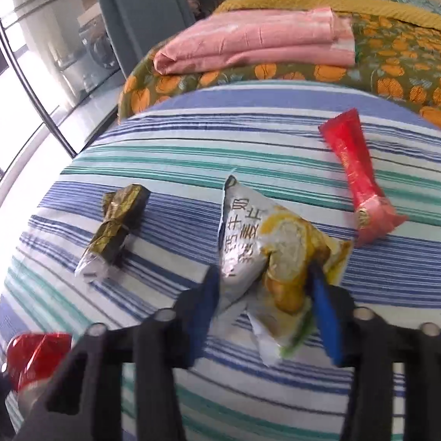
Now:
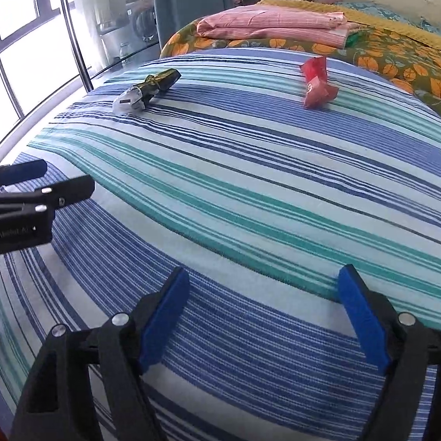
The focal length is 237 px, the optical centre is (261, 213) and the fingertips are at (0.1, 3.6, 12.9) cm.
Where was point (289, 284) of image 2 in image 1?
out of view
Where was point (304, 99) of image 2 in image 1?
[351, 222]
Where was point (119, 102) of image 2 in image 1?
[83, 275]
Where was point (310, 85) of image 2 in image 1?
[362, 205]
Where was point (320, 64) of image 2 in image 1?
[357, 137]
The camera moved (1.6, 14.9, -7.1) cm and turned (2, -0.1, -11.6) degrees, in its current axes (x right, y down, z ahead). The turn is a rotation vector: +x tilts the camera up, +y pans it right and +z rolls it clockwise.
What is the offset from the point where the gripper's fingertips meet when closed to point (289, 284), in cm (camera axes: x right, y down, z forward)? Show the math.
Match in image 1: out of view, so can't triangulate
Depth by eye ≈ 11.8 cm
Right of the camera = (x - centre x) × depth / focal length = (289 - 261) × 11.8 / 237 = 1.4 cm
Down from the camera = (y - centre y) × depth / focal length = (284 - 213) × 11.8 / 237 = 3.5 cm
Offset = (right, down, depth) - fingertips = (1.4, 3.5, 11.8) - (0.1, 3.6, 12.9) = (1.3, -0.1, -1.1) cm
Would closing now pinch that exact spot? yes
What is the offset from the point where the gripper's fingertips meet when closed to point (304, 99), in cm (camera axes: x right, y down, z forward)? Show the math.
Match in image 1: (351, 222)
Lens distortion: too large to triangulate
Depth by eye ≈ 23.7 cm
Right of the camera ≈ 4.7 cm
Down from the camera ≈ -12.6 cm
Offset = (right, down, depth) - fingertips = (4.7, -12.6, 23.7) - (0.1, 3.6, 12.9) = (4.6, -16.2, 10.8) cm
Would closing now pinch that exact spot? no
